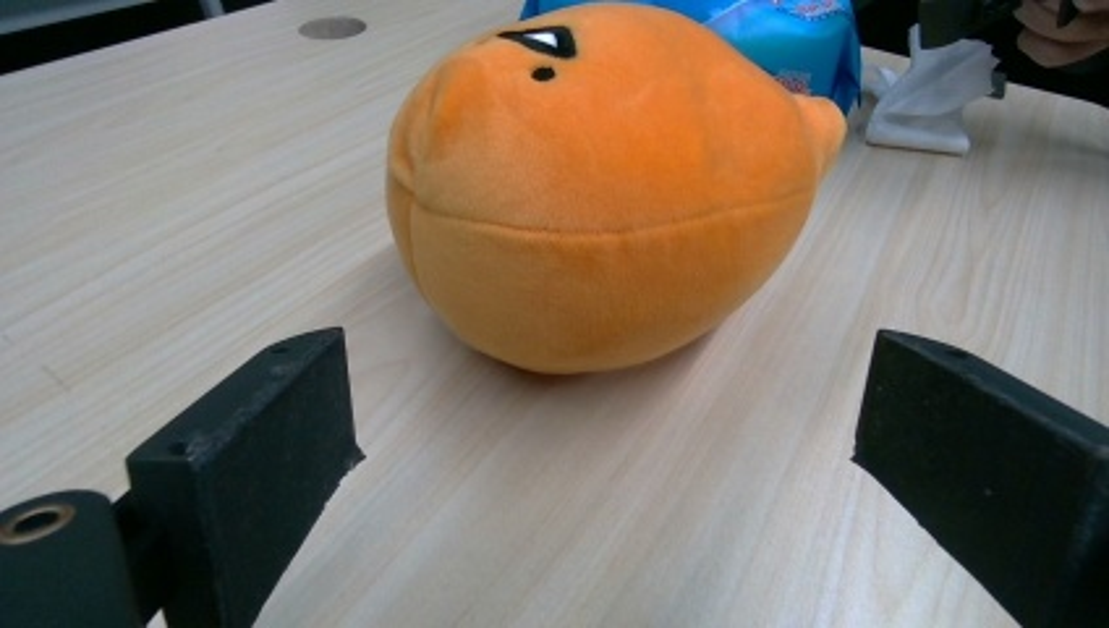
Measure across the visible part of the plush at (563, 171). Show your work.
True size ≈ 11.2 cm
Opposite edges: (420, 86), (757, 287)
Size in pixels = √((757 − 420)² + (287 − 86)²) = 392 px
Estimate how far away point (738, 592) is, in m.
0.16
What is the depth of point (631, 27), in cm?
15.0
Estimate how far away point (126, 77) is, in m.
0.36
